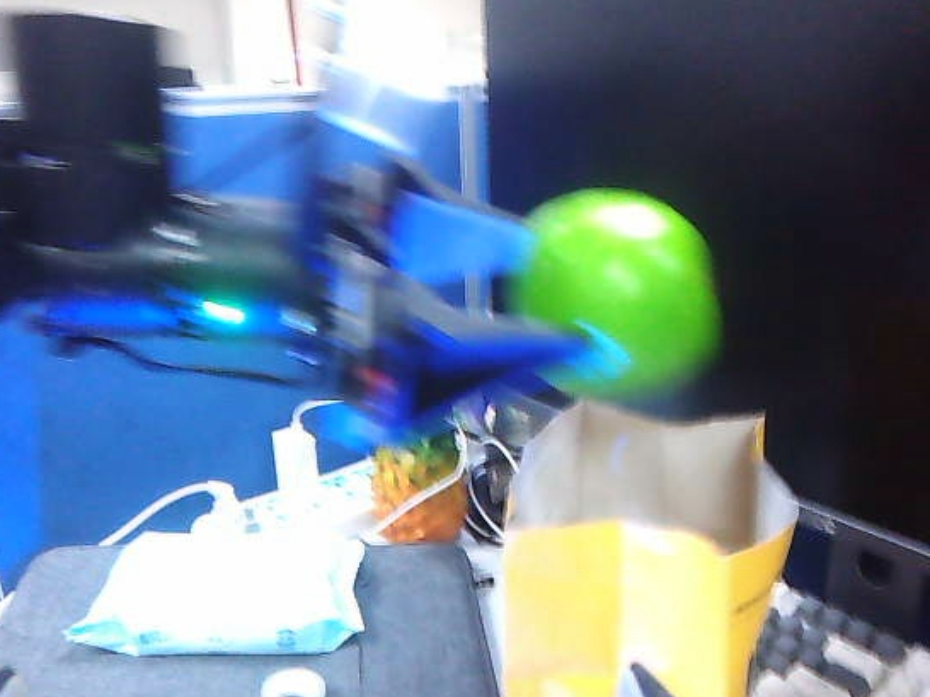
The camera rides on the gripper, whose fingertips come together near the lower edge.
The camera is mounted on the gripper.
Question: How far ahead along the tool axis is the bag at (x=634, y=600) from the TCP?
Options: 14.7 cm | 27.4 cm
Answer: 14.7 cm

Question: Determine the axial distance between the fingertips and the apple.
Options: 20.5 cm | 83.2 cm | 41.3 cm | 10.2 cm
Answer: 20.5 cm

Question: How far should you strafe to line up with the apple?
Options: right: 8.8 cm | left: 8.8 cm
Answer: right: 8.8 cm

Question: Need the left-right offset of the bag wrt the fingertips.
Options: right: 9.7 cm | left: 9.7 cm
Answer: right: 9.7 cm

